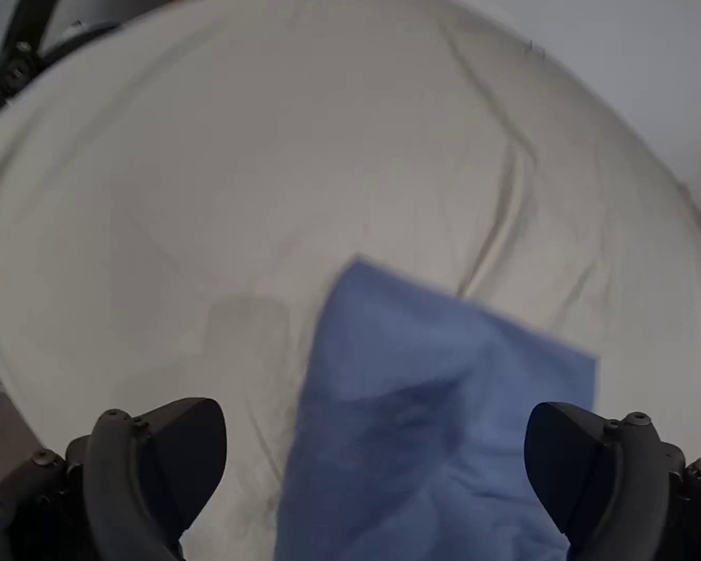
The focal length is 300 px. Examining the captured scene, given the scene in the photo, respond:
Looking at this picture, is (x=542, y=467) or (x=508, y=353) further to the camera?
(x=508, y=353)

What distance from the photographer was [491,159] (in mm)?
295

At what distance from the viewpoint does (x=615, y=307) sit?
251 millimetres

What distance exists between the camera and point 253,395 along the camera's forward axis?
0.158 meters

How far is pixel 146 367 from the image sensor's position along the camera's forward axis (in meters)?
0.146

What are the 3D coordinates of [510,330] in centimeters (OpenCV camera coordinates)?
(12.2, 4.0, 20.6)

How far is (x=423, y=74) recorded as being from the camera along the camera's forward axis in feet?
1.151

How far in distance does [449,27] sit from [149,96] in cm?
68.3

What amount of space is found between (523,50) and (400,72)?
2.352 ft

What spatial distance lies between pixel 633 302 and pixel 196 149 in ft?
1.674

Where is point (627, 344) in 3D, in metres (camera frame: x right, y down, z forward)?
(0.307, 0.080, 0.234)

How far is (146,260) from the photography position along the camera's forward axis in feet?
0.559

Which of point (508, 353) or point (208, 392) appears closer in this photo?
point (208, 392)

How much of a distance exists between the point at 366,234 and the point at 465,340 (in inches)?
4.10

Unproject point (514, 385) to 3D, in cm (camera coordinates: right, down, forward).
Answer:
(11.8, 8.0, 18.9)

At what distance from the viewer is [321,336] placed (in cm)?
18.2

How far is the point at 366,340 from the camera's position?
0.185 m

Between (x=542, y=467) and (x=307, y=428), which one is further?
(x=307, y=428)

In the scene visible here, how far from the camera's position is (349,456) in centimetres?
15.7

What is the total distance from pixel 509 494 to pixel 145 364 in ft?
0.819

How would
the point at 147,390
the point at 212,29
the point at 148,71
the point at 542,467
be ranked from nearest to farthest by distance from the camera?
1. the point at 542,467
2. the point at 147,390
3. the point at 148,71
4. the point at 212,29

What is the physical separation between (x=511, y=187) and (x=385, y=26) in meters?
0.415

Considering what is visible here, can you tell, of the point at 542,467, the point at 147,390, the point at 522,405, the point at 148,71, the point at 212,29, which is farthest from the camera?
the point at 212,29
